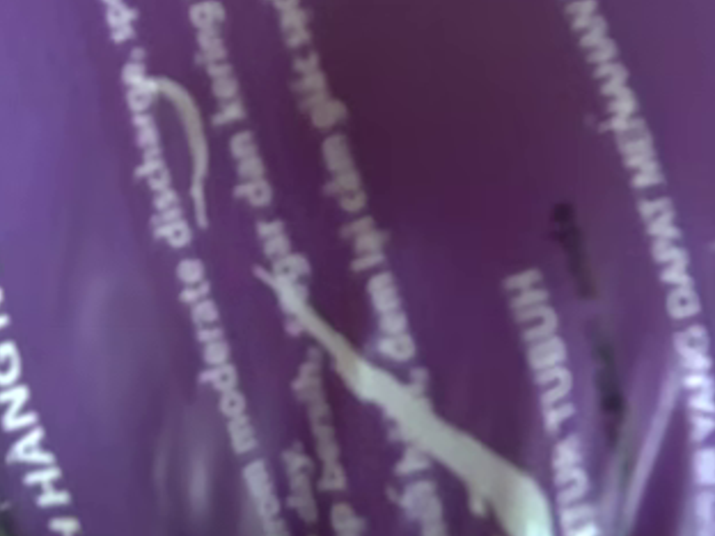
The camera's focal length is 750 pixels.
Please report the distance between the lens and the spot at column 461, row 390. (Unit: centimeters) Approximately 5.3 cm.
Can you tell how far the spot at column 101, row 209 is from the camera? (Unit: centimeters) Looks like 5.1 cm.
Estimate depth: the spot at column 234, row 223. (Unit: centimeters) I'd say 5.0 cm.
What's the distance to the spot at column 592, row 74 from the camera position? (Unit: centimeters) The camera is 5.1 cm from the spot at column 592, row 74.
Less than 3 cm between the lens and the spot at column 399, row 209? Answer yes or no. No
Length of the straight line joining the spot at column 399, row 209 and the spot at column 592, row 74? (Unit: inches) That's roughly 0.6 in.
